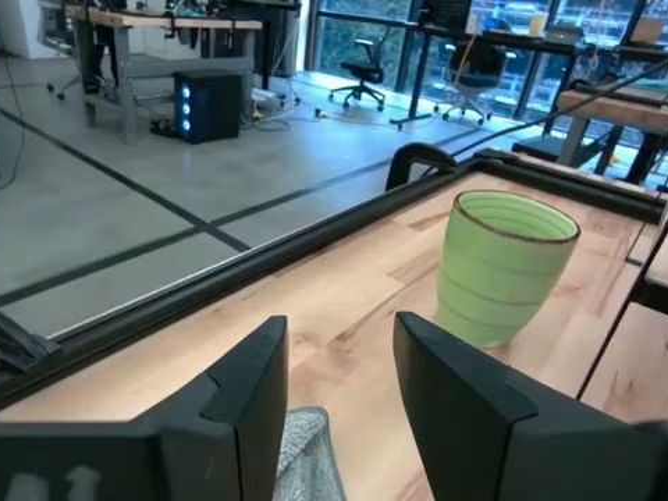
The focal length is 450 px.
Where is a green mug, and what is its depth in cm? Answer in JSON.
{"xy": [511, 237], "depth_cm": 29.7}
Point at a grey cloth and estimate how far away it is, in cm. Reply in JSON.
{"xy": [308, 479], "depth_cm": 23.0}
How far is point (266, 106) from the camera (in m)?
4.486
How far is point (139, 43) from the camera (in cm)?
346.8
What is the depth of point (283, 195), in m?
2.796
